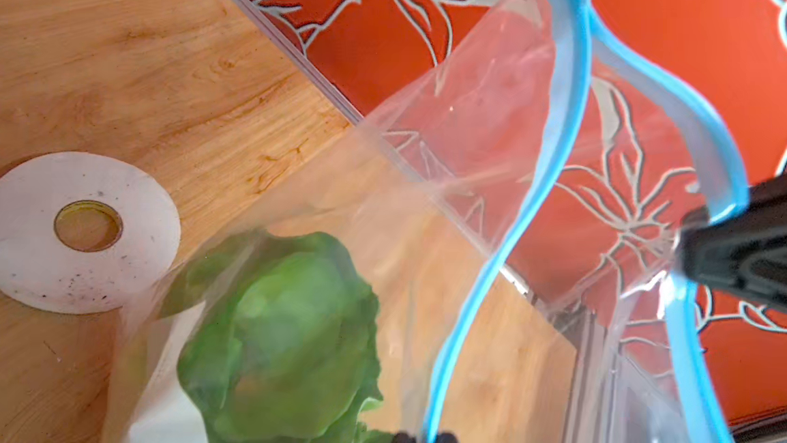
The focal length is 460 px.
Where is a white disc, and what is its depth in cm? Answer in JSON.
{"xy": [77, 233], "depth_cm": 33.8}
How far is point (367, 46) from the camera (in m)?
0.646
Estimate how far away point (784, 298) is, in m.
0.137
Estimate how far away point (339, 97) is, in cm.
65.8
